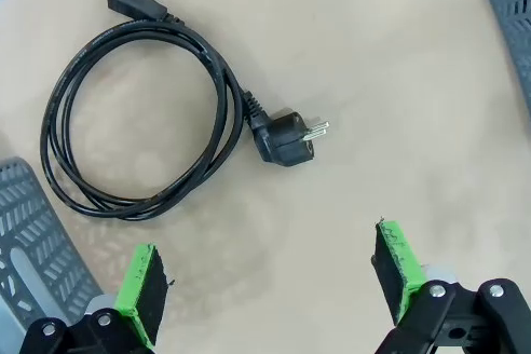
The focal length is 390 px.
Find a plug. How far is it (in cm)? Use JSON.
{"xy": [283, 138], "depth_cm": 27.5}
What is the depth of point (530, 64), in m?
0.295
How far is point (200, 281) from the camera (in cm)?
31.2
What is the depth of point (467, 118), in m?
0.320
